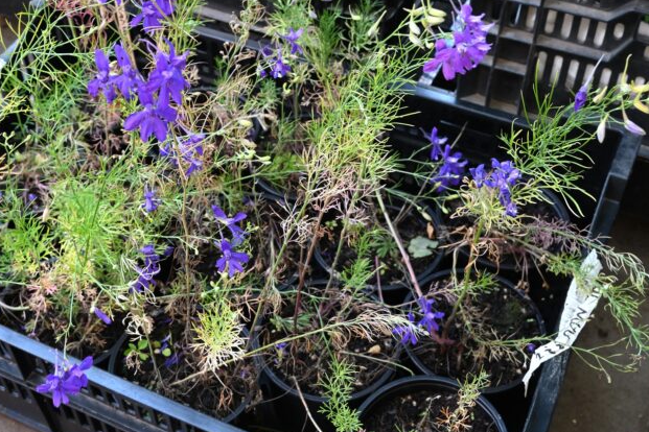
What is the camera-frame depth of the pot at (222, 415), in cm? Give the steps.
Edges: (109, 354), (250, 409)
Real size across the line of sight ≈ 12.5 cm
Apparent size = √((250 - 109)² + (409 - 354)²) = 151 px
Focal length ≈ 950 px
Distance from the camera = focal length · real size / apparent size = 950 · 12.5 / 151 = 78.6 cm
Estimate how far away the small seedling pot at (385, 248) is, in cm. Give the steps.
Edges: (313, 255), (441, 255)
Real size across the line of sight ≈ 11.8 cm
Apparent size = 441 - 313 = 128 px
Distance from the camera = focal length · real size / apparent size = 950 · 11.8 / 128 = 87.6 cm
